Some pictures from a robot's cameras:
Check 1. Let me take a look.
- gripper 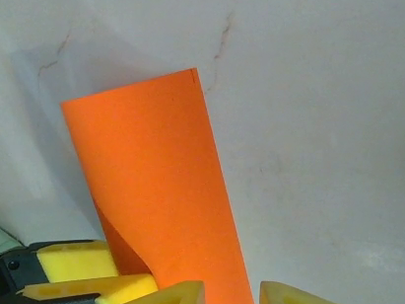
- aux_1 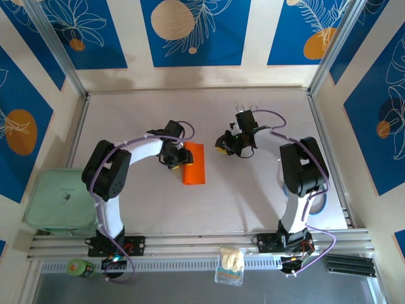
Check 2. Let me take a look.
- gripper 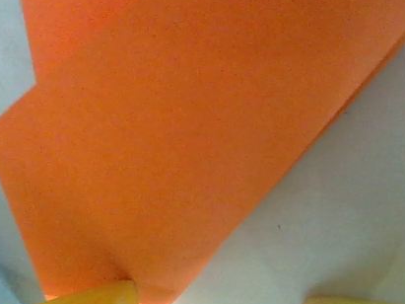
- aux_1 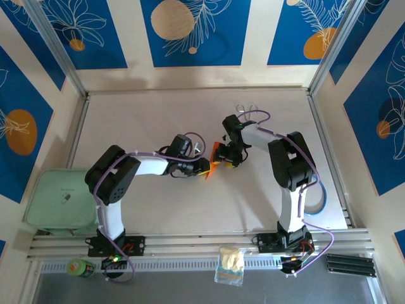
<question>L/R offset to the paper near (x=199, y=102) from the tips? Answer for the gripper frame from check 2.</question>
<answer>Probably 0.6 centimetres left.</answer>
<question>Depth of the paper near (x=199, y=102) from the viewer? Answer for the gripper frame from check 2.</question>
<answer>I'd say 6.8 centimetres.</answer>
